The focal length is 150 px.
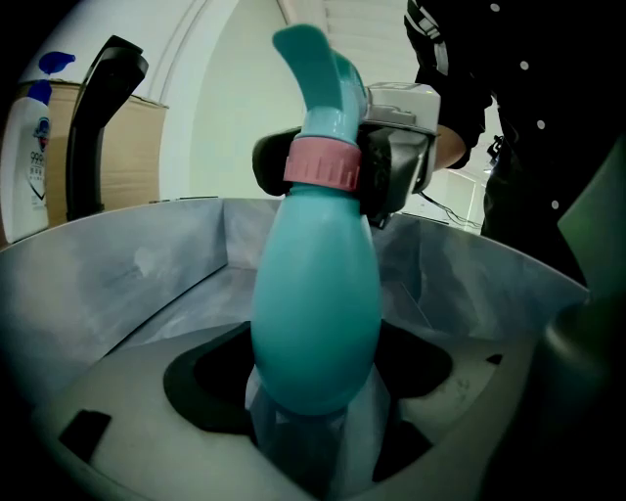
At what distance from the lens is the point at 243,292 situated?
206 mm

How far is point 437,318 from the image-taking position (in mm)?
142

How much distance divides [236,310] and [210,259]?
11.9cm

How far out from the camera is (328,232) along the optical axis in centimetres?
5.5

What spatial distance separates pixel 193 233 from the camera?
186 millimetres

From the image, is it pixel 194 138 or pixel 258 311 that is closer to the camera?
pixel 258 311

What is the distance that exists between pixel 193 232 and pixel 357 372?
256mm

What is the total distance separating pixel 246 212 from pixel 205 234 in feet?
0.26

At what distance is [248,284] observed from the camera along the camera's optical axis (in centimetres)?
22.6

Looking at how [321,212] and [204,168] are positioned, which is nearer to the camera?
[321,212]

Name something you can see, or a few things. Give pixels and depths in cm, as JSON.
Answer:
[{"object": "teal spray bottle", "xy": [317, 303], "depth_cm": 5.3}]

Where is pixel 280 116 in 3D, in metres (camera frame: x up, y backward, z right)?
(0.867, -0.762, -0.225)

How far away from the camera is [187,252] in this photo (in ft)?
0.58

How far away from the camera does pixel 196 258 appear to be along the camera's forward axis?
7.71 inches

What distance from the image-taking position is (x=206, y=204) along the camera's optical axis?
0.20m

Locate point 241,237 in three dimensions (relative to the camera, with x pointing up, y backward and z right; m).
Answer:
(0.022, -0.260, -0.139)

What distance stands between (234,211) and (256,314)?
0.24 metres

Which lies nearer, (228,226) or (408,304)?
(408,304)
